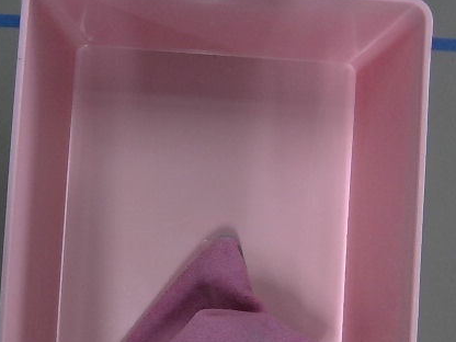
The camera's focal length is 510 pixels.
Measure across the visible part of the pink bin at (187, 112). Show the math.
Physical size ≈ 24.5 cm
Opposite edges: (7, 218), (419, 239)
Size in pixels = sqrt((419 - 7)^2 + (239 - 218)^2) = 413 px
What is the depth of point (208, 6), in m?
0.326
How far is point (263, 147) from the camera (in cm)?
40.2
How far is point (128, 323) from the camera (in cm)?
39.8
